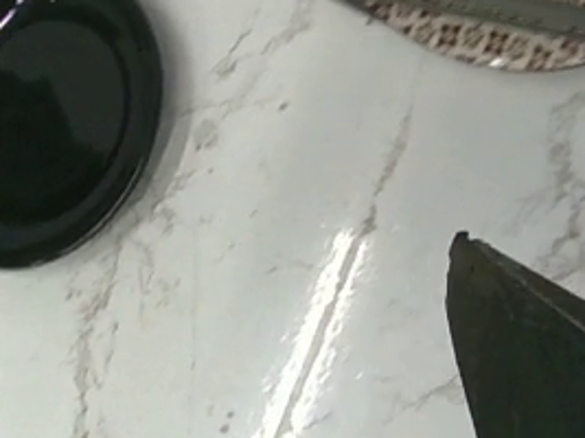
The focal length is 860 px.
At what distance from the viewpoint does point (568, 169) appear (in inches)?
12.63

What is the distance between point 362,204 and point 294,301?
0.047 metres

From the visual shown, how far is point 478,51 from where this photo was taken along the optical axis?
30.9 cm

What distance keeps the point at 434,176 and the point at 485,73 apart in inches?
1.75

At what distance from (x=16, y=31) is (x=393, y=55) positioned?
0.622ft

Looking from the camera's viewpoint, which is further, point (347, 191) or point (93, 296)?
point (93, 296)

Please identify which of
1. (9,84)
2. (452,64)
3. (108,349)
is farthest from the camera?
(9,84)

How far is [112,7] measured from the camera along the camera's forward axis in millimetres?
380

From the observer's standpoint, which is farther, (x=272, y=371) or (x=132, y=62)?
(x=132, y=62)

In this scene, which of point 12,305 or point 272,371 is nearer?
point 272,371

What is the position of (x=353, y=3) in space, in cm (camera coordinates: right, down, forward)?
(2.5, -9.0, 35.5)

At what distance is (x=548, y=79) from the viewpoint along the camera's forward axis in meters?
0.328

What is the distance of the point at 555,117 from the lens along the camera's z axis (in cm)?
32.5

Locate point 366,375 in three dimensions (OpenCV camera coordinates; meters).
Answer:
(0.027, 0.059, 0.335)

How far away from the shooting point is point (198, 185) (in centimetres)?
37.2

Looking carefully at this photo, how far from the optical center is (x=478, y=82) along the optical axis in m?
0.337

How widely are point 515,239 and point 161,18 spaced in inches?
7.37

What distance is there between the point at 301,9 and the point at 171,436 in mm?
188

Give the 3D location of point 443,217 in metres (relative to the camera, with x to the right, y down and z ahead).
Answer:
(0.057, -0.001, 0.334)

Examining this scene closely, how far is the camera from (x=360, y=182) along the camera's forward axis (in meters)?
0.347

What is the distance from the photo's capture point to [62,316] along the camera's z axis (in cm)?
38.5

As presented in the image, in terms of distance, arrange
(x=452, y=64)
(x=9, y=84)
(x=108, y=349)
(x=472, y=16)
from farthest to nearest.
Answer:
1. (x=9, y=84)
2. (x=108, y=349)
3. (x=452, y=64)
4. (x=472, y=16)

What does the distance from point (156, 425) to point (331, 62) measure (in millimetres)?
168
